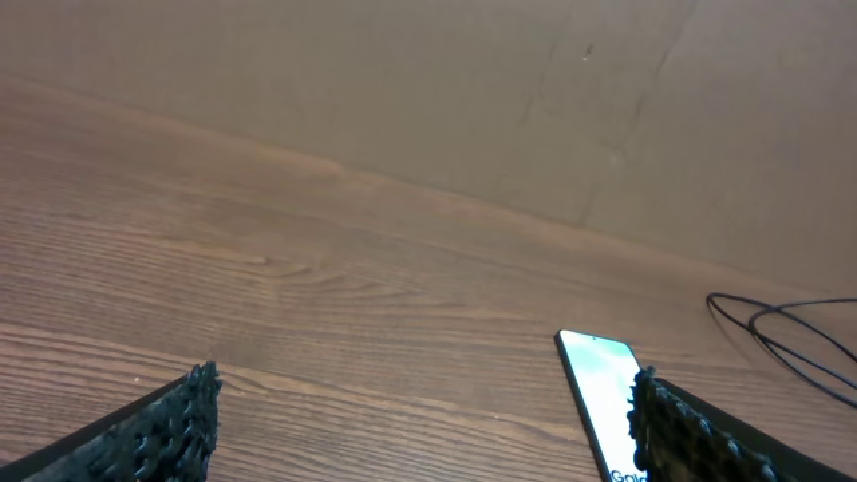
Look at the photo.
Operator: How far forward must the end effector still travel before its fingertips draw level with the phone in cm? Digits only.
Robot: 22.1
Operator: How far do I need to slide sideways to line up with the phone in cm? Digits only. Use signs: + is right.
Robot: 15.2
